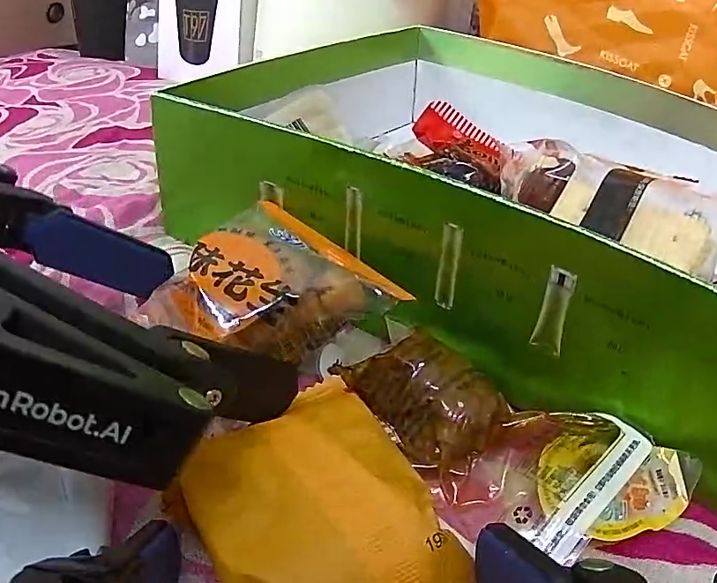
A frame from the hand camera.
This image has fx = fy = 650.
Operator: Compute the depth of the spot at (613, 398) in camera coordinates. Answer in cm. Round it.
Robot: About 18 centimetres.
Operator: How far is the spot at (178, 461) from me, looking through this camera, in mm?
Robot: 114 millimetres.
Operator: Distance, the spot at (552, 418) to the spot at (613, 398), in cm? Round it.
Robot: Roughly 2 centimetres in a straight line.
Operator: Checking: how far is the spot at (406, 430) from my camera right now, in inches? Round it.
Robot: About 7 inches.
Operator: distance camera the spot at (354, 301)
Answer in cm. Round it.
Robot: Around 19 centimetres.
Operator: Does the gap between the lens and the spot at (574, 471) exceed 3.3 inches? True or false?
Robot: true
